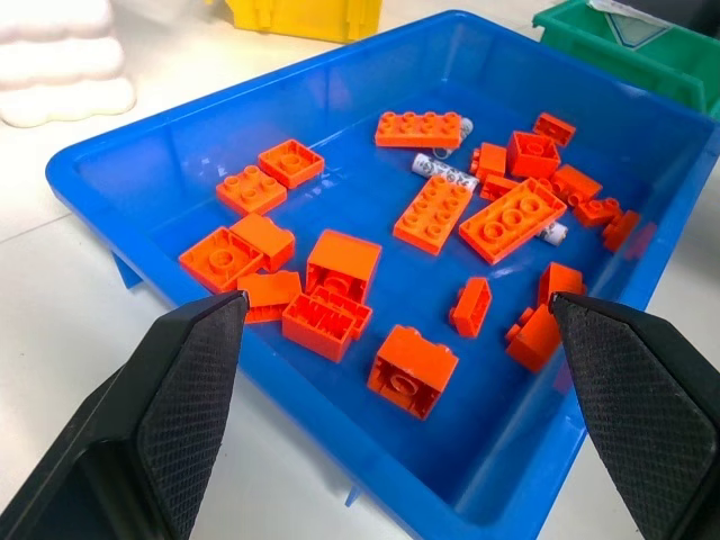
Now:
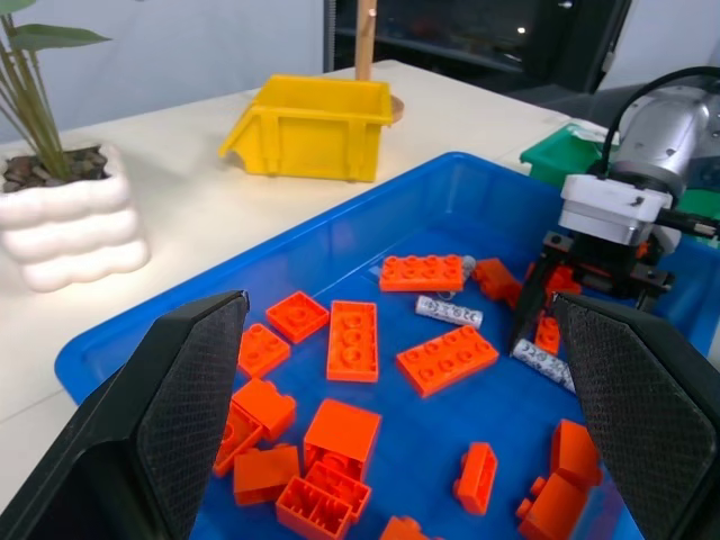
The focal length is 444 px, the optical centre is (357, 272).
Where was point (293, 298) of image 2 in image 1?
[286, 145]
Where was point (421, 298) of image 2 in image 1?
[417, 157]
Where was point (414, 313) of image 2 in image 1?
[410, 170]
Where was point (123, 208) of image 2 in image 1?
[105, 35]
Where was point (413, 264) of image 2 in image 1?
[410, 120]
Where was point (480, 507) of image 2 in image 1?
[473, 330]
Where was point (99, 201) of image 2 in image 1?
[79, 23]
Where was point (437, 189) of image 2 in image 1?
[440, 51]
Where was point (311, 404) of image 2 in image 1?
[309, 240]
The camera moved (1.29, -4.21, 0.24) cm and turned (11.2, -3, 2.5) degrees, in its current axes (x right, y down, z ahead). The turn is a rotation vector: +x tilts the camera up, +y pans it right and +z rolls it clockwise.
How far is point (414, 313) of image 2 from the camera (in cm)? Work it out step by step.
Same point in image 1: (410, 170)
Lens distortion: small
Corrected for the turn = (410, 170) rotated by (-11.2, 3, -2.5) degrees = (430, 255)
Shift in y = 255 - 313 = -58 px
Pixels from centre = 255 - 272 = -17 px
Depth = (focal length * move down - pixels from centre * move ahead) / shift = (444 * (-4.21) - (-17) * 0.24) / (-58) = (-1869.24 - (-4.08)) / (-58) = -1865.16 / (-58) = 32.2 cm
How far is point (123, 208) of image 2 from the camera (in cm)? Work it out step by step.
Same point in image 1: (105, 35)
Lens distortion: small
Corrected for the turn = (105, 35) rotated by (-11.2, 3, -2.5) degrees = (145, 151)
Shift in y = 151 - 208 = -57 px
Pixels from centre = 151 - 272 = -121 px
Depth = (focal length * move down - pixels from centre * move ahead) / shift = (444 * (-4.21) - (-121) * 0.24) / (-57) = (-1869.24 - (-29.04)) / (-57) = -1840.2 / (-57) = 32.3 cm
